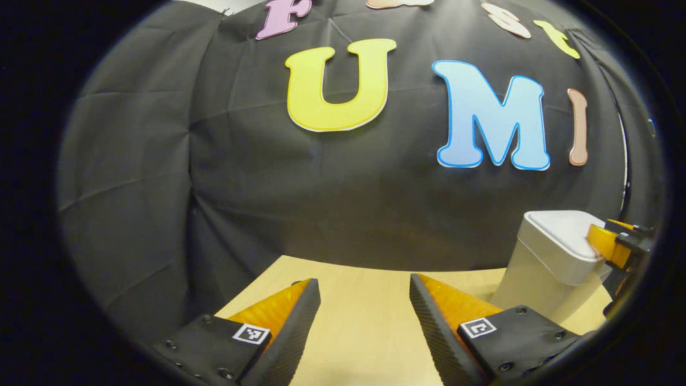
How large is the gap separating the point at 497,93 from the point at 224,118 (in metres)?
0.903

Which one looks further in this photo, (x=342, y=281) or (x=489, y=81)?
(x=342, y=281)

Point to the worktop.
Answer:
(359, 350)

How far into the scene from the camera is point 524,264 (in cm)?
23.7

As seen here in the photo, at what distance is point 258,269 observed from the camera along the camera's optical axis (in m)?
0.762

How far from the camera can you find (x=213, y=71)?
0.606 metres

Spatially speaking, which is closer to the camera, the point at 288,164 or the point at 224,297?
the point at 288,164

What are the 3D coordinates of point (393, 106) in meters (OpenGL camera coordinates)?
(0.129, 0.259, -0.478)

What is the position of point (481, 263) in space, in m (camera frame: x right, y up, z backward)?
(0.432, -0.257, -0.498)

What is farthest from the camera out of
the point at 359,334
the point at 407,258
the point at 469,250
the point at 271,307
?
the point at 407,258

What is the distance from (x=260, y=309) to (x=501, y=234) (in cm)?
59.2

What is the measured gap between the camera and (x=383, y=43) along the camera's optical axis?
448mm

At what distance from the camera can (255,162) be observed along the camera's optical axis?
629 millimetres

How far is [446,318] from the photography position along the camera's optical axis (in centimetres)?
7.5

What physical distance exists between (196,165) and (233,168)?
238mm

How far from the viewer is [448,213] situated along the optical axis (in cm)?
48.9

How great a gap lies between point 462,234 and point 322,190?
42.5 centimetres

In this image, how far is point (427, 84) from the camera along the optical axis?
43.4 cm
